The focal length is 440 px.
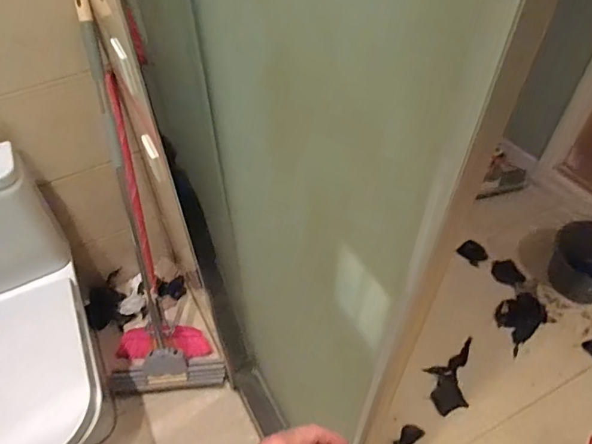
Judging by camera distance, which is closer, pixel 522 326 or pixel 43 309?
pixel 43 309

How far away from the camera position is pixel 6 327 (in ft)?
3.831

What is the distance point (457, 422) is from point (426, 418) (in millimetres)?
86

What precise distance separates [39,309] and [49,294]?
5.0 cm

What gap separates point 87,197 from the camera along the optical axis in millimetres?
1412

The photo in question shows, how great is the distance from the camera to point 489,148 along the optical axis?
6.063 feet

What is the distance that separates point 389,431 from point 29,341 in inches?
41.23

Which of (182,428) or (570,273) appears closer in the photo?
(182,428)

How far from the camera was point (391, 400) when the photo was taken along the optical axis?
1386 mm

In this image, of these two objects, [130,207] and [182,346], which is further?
[182,346]

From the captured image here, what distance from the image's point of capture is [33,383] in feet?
3.474

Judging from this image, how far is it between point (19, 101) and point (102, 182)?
368mm

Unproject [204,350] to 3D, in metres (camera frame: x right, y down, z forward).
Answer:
(-0.322, 0.446, 1.505)

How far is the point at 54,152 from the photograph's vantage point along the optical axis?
1.239 meters

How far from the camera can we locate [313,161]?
1.291 m

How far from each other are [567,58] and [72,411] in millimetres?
1853

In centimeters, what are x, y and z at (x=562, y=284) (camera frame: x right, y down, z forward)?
(91.5, 21.8, 164.3)

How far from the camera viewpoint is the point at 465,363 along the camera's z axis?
147.7cm

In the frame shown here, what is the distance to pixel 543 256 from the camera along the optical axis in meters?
1.718

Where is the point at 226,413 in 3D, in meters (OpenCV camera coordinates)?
(-0.226, 0.609, 1.394)

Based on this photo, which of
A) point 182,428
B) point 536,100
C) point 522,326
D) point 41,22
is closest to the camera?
point 41,22

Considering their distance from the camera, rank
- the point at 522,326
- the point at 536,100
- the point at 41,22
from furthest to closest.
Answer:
the point at 536,100
the point at 522,326
the point at 41,22

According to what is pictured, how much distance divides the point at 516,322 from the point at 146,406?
1260mm
